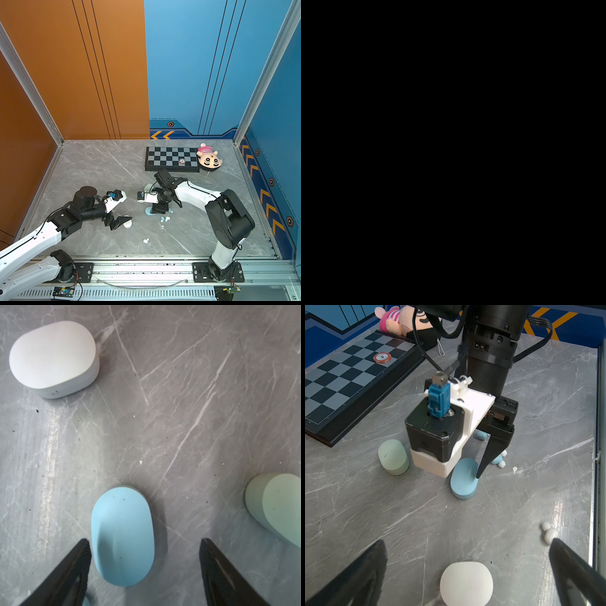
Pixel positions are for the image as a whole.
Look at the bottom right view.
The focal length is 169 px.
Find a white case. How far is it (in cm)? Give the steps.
Position in the image: (466, 583)
Endpoints: (439, 583), (493, 583)
Apparent span = 493 - 439 = 54 px
Real span ≈ 5.9 cm
Distance = focal length * real span / apparent span = 169 * 5.9 / 54 = 18.5 cm
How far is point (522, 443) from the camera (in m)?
0.316
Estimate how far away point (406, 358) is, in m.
0.411
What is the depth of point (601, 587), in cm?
6.2
